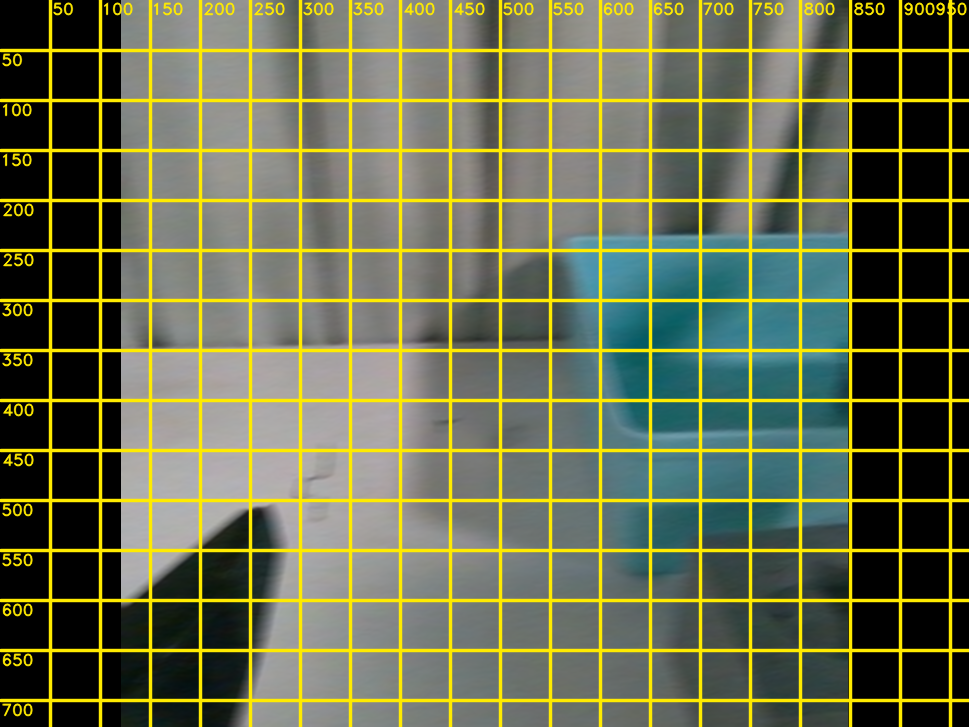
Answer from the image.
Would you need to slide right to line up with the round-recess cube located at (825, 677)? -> Yep.
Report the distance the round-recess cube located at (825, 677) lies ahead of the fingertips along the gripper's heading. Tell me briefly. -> Approximately 10.6cm.
